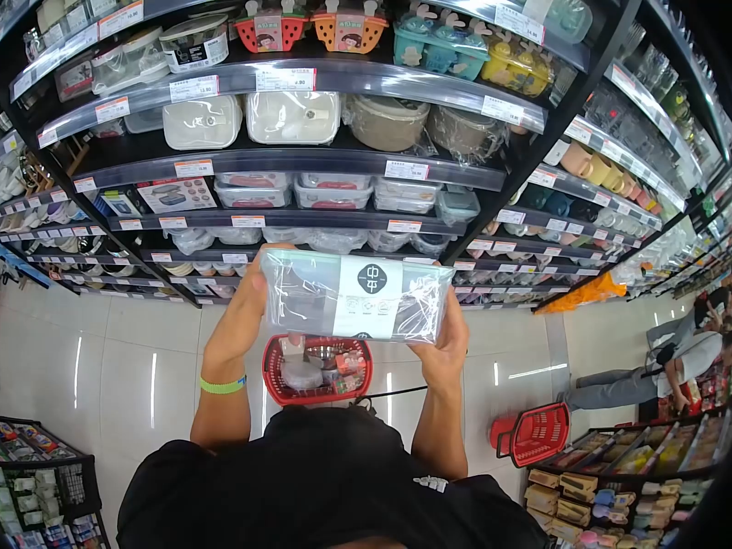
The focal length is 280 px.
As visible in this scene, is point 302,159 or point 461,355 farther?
point 302,159

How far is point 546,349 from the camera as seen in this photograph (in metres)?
1.766

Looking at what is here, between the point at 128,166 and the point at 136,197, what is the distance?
0.143 metres

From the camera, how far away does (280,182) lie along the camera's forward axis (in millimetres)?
622

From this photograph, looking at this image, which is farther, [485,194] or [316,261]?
[485,194]

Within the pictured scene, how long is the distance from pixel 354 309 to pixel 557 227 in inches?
34.45

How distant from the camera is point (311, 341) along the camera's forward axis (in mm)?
1277

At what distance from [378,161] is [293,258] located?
40.8 cm

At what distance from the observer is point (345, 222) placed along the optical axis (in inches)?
32.21

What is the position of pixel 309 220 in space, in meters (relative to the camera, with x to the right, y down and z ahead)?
(-0.157, -0.152, 0.767)

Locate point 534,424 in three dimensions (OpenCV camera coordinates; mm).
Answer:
(1167, 1016, 1458)

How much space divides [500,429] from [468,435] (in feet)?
0.651

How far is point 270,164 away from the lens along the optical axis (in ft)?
1.783

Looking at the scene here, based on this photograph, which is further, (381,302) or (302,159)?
(302,159)

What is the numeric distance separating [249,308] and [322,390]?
3.626ft

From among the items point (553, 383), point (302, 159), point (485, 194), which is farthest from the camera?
point (553, 383)

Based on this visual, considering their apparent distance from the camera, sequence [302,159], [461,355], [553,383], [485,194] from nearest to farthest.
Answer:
[461,355] < [302,159] < [485,194] < [553,383]

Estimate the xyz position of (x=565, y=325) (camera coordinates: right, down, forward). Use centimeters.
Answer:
(159.3, 41.1, 178.8)

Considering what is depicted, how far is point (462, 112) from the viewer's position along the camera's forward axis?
19.71 inches

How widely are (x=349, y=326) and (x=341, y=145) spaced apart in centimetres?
43.8

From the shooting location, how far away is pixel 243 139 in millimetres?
492

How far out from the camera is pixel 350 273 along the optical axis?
0.216 metres

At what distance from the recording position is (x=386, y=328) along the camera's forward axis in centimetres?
23.3
